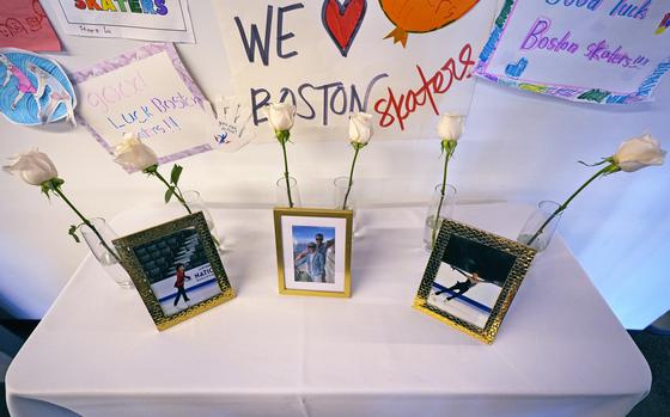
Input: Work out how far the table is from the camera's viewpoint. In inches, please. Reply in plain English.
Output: The z-distance from the camera to the table is 30.4 inches.
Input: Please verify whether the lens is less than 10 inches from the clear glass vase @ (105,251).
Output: Nope
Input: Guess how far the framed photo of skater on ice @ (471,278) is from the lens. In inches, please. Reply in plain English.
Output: Along the camera's viewing axis, the framed photo of skater on ice @ (471,278) is 29.6 inches out.
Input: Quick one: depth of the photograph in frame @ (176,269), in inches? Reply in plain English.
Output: In camera coordinates, the photograph in frame @ (176,269) has a depth of 30.2 inches.
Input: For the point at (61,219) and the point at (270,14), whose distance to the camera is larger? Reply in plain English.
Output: As for the point at (61,219) and the point at (270,14), the farther away is the point at (61,219).
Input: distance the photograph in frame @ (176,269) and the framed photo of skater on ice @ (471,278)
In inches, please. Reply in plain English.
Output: Measured in 3D, the distance from the photograph in frame @ (176,269) to the framed photo of skater on ice @ (471,278) is 22.9 inches.
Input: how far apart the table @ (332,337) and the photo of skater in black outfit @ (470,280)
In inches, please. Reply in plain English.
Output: distance from the table @ (332,337) to the photo of skater in black outfit @ (470,280) is roughly 11.7 inches
